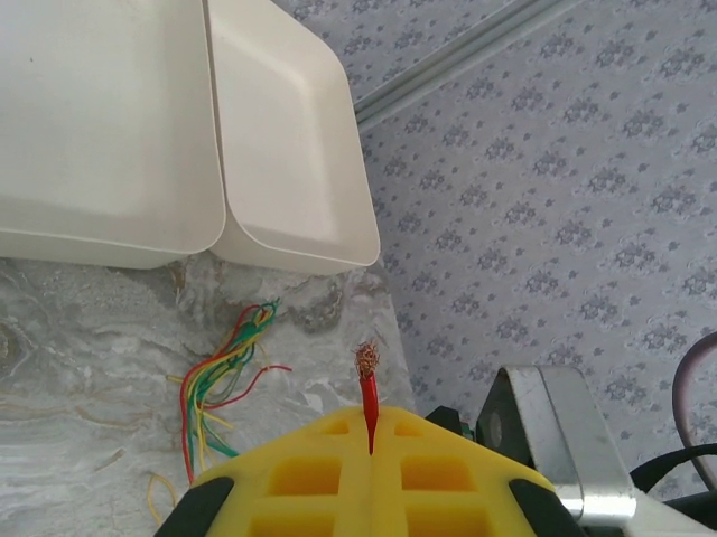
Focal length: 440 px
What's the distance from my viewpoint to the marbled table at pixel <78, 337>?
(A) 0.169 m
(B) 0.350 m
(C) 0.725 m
(B) 0.350 m
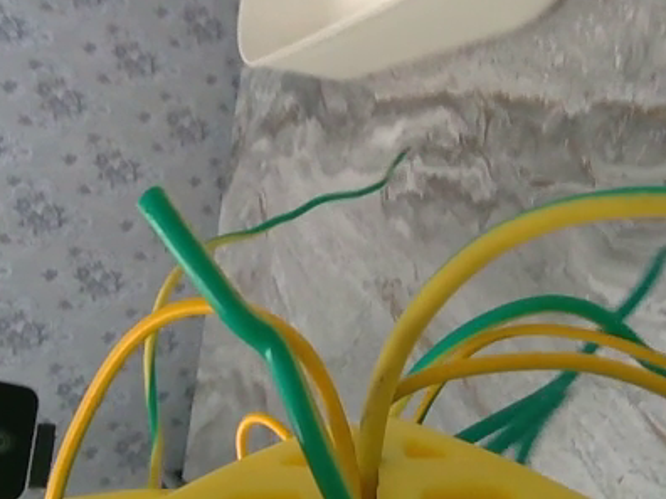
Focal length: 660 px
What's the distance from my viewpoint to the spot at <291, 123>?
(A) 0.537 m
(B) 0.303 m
(A) 0.537 m
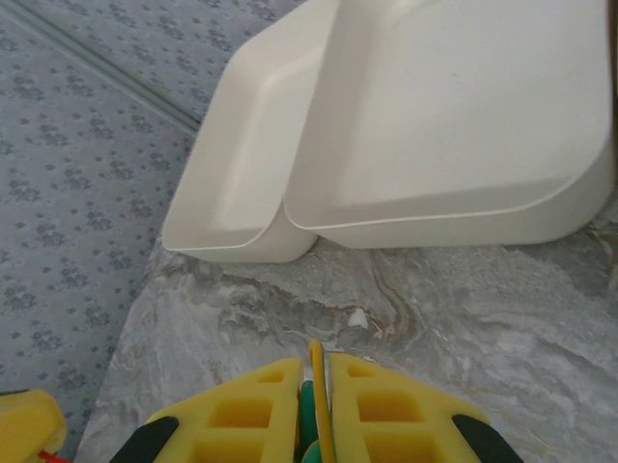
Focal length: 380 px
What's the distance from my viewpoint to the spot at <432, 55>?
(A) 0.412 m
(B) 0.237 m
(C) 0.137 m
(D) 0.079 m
(A) 0.412 m
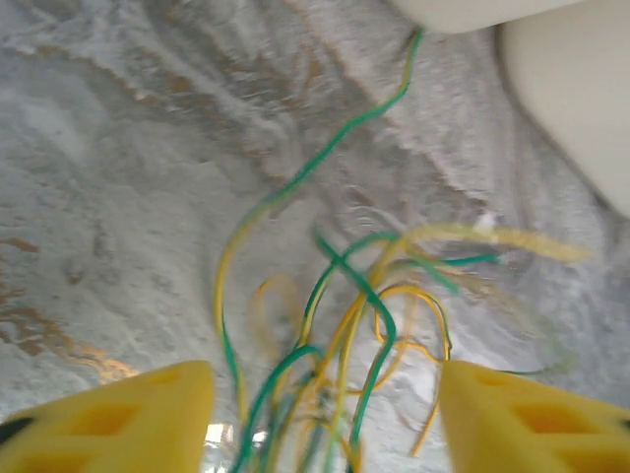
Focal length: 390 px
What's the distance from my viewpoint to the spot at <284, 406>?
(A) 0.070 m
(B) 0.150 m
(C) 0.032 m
(B) 0.150 m
